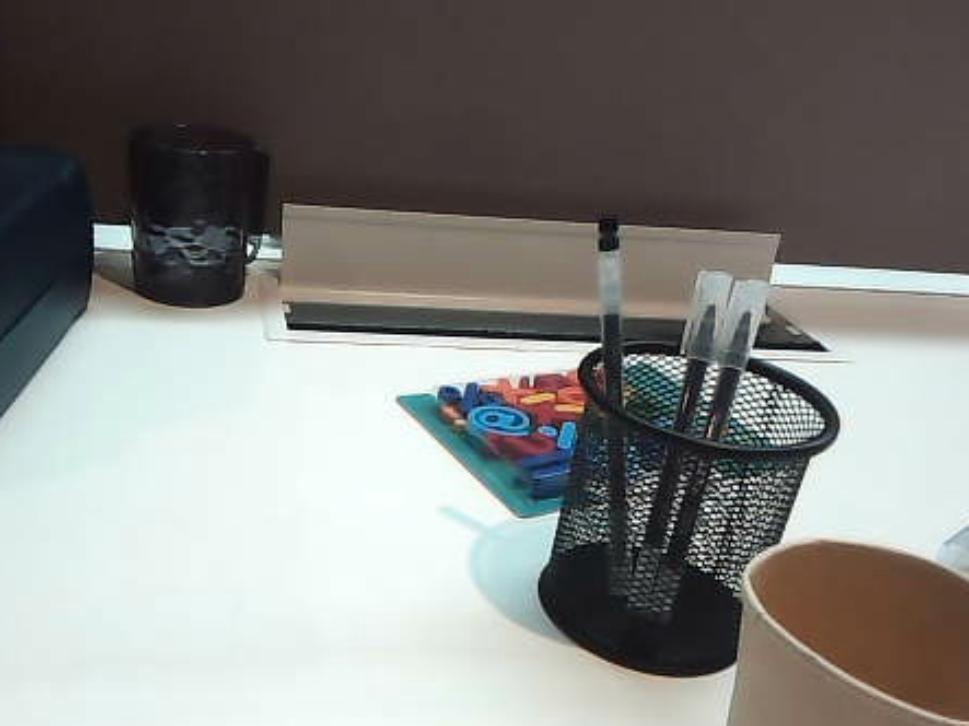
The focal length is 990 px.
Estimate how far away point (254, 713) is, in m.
0.327
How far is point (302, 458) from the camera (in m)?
0.481
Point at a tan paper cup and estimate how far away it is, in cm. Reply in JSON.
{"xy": [858, 718], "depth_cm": 22.8}
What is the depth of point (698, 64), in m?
0.697
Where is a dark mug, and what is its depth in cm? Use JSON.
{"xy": [197, 176], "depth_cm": 60.7}
